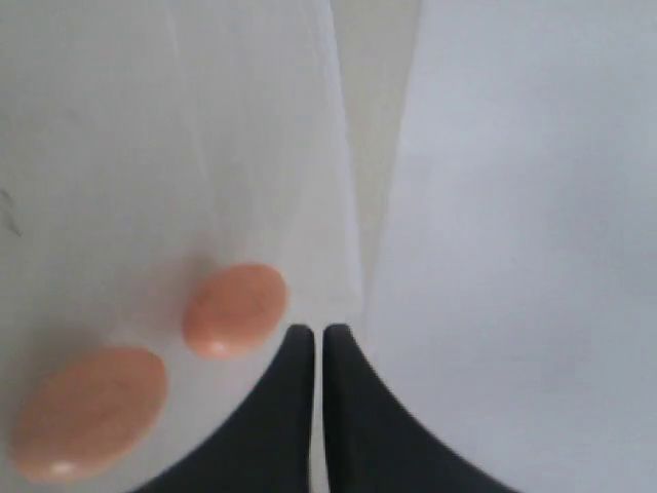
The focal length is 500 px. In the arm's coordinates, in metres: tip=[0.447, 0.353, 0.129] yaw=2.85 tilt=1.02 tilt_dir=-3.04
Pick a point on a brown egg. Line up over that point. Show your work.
Brown egg: pixel (89, 413)
Where the gripper would land: (30, 300)
Offset right in the picture: about 0.001 m
Offset up in the picture: about -0.034 m
Picture right, in the arm's axes = (cos(yaw), sin(yaw)) = (cos(2.85), sin(2.85)) = (-0.958, 0.287)
Picture up, in the arm's axes = (-sin(yaw), cos(yaw)) = (-0.287, -0.958)
Move = offset right * picture right + offset up * picture up = 0.001 * (-0.958, 0.287) + (-0.034) * (-0.287, -0.958) = (0.009, 0.033) m
Goal = tip + move = (0.447, 0.353) + (0.009, 0.033) = (0.456, 0.386) m
Distance to move = sqrt(0.009^2 + 0.033^2) = 0.034 m
Lined up to begin with (within 0.02 m)? 0.034 >= 0.02, so no
